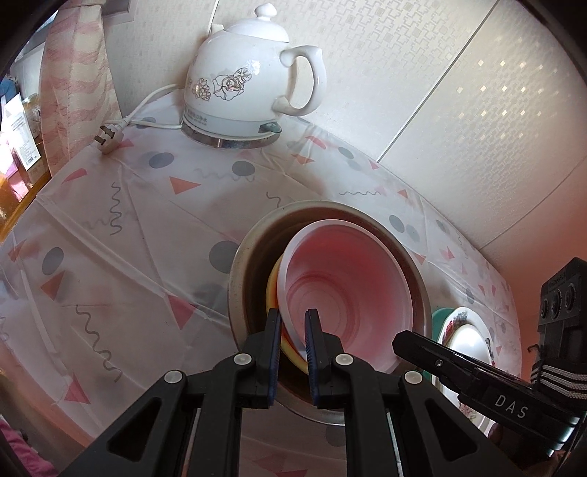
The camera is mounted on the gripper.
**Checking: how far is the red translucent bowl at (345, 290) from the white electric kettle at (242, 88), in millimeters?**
approx 235 millimeters

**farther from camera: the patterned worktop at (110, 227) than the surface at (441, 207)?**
no

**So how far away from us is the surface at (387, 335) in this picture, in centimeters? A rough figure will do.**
I'd estimate 16 centimeters.

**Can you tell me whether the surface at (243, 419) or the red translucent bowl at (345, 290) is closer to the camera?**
The surface at (243, 419), I think.

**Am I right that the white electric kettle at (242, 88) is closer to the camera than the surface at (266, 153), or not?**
yes

